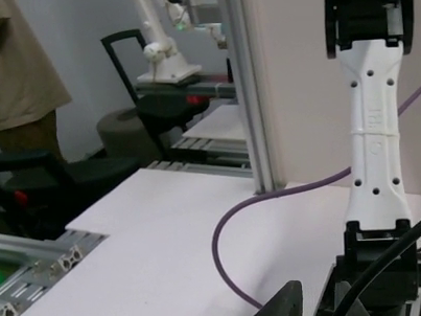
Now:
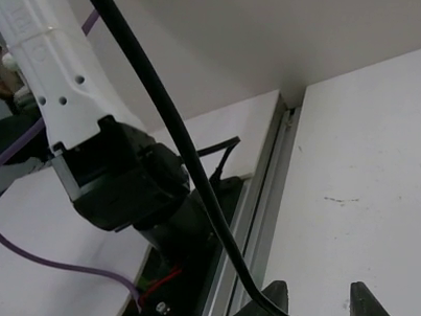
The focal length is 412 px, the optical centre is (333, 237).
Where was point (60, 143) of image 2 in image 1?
[356, 222]
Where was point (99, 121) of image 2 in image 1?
[397, 221]
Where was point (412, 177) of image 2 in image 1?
out of view
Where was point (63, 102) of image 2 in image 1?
[375, 192]
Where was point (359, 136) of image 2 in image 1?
out of view
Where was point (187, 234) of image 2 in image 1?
out of view
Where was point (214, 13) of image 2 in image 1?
out of view
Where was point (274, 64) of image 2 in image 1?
out of view
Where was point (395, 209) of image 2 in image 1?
out of view
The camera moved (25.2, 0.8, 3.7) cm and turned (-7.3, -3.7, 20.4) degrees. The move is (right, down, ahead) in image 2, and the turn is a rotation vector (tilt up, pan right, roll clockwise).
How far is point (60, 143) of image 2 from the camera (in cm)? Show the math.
In image 1: (356, 222)
Lens distortion: too large to triangulate
Depth ≈ 32.8 cm
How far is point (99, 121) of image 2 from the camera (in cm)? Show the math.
In image 1: (397, 221)
Lens distortion: small
With the camera's turn undone = (397, 221) rotated by (7.3, 3.7, -20.4) degrees = (406, 142)
Parallax in x = 406 - 99 = 307 px
Pixels from centre = 406 - 333 = 73 px
Depth = (focal length × move right - pixels from centre × move ahead) / parallax = (412 × 25.2 - 73 × 3.7) / 307 = (10382.4 - 270.1) / 307 = 10112.3 / 307 = 32.9 cm
